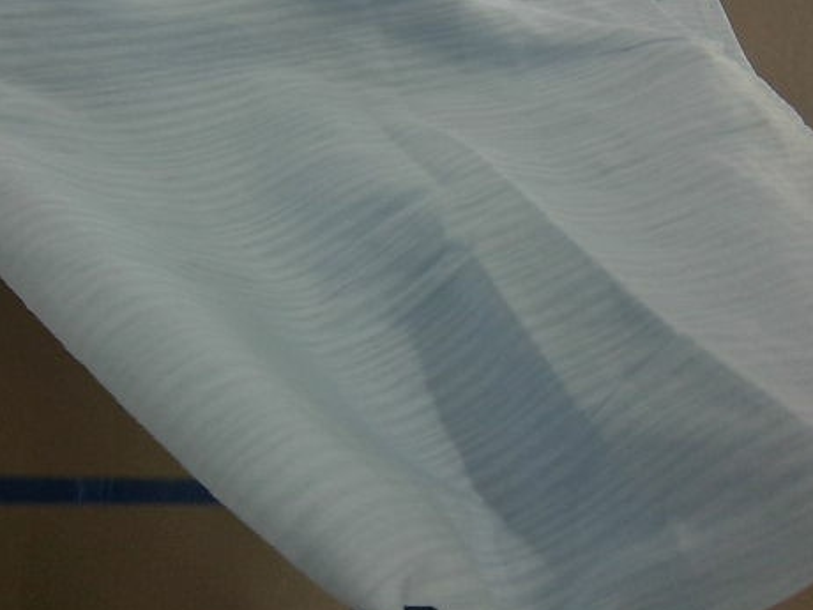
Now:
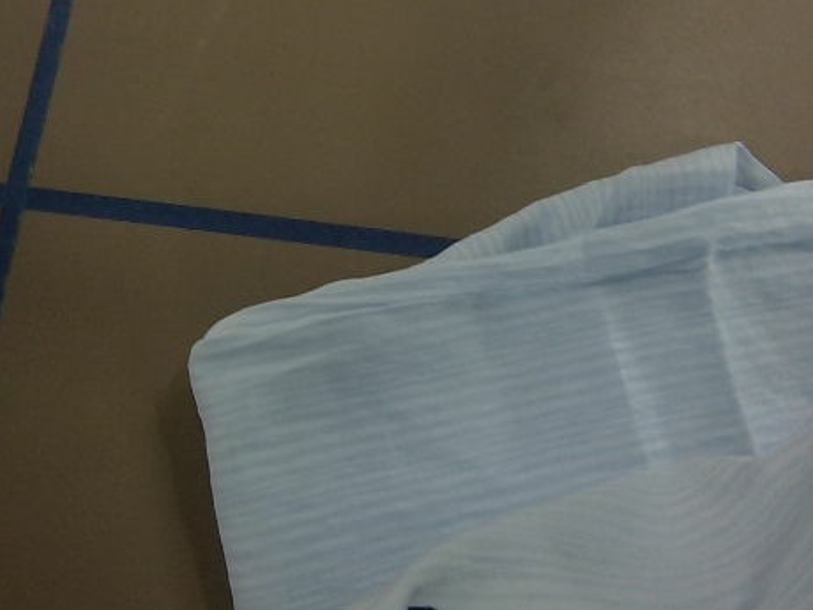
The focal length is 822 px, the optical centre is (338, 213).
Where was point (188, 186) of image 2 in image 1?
out of view
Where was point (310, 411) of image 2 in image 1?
out of view
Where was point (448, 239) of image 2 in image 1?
out of view
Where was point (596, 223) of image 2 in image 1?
out of view
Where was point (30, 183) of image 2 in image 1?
out of view
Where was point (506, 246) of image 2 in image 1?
out of view
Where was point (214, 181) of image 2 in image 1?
out of view
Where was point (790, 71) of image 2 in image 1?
out of view
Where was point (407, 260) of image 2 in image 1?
out of view
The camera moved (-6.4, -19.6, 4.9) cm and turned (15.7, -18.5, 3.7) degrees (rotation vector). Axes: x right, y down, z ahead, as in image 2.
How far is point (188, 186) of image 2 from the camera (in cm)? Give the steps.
Match in image 1: out of view, so can't triangulate
Depth: about 34.7 cm
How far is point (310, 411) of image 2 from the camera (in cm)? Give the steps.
Match in image 1: out of view, so can't triangulate
Depth: about 31.7 cm
